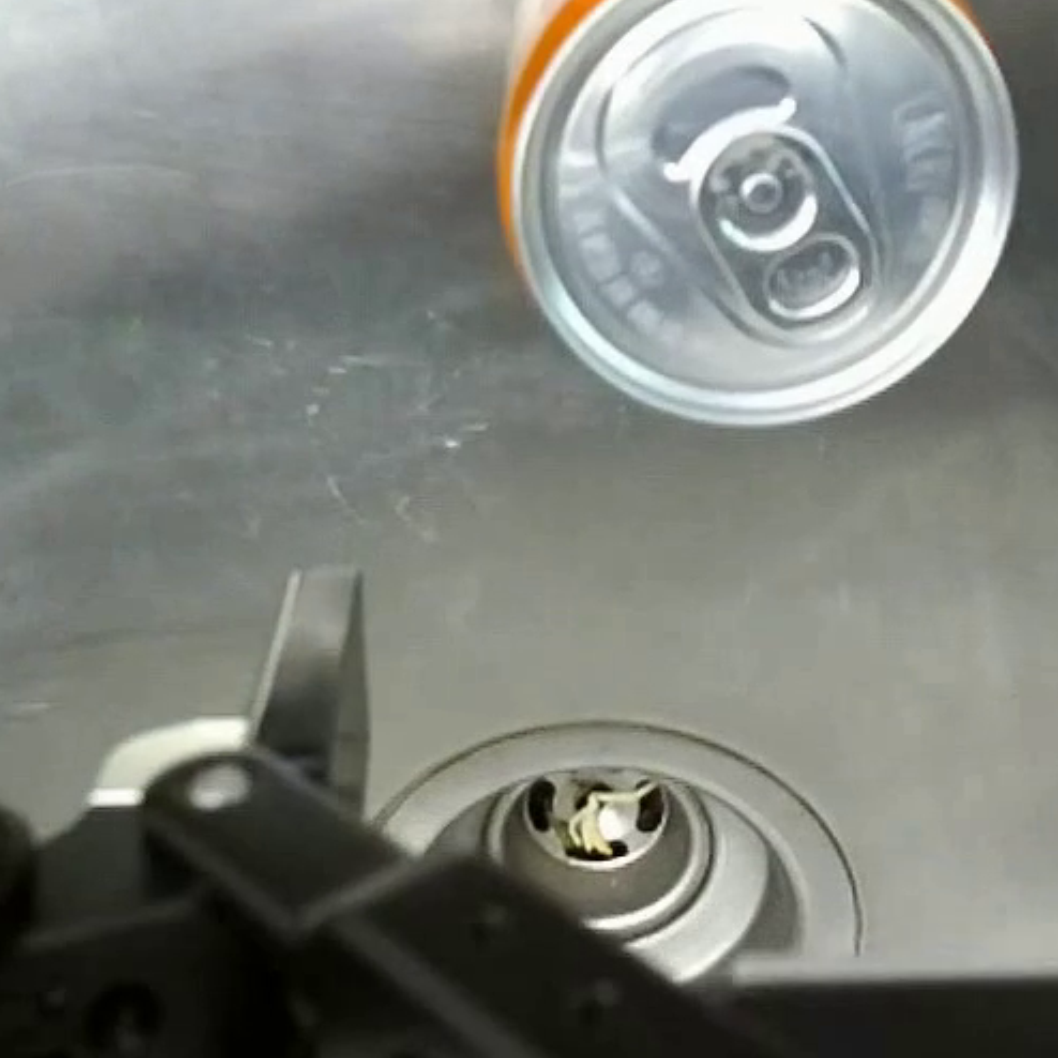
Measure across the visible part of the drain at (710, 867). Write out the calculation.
Physical size: about 9.8 cm
Edge pixels: (470, 751), (857, 939)
Size in the image = sqrt((857 - 470)^2 + (939 - 751)^2) = 430 px
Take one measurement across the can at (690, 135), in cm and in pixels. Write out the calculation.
Physical size: about 5.5 cm
Edge pixels: (504, 114), (1015, 172)
Size in the image = sqrt((1015 - 504)^2 + (172 - 114)^2) = 514 px
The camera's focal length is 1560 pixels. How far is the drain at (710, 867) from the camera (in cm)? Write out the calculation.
Distance = focal length * physical size / size in the image = 1560 * 9.8 / 430 = 35.6 cm
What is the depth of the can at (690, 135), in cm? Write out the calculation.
Distance = focal length * physical size / size in the image = 1560 * 5.5 / 514 = 16.7 cm
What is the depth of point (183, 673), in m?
0.317
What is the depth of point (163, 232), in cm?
27.8
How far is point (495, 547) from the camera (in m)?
0.306
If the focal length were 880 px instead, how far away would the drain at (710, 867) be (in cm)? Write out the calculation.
Distance = focal length * physical size / size in the image = 880 * 9.8 / 430 = 20.1 cm
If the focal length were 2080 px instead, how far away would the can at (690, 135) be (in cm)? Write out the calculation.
Distance = focal length * physical size / size in the image = 2080 * 5.5 / 514 = 22.3 cm
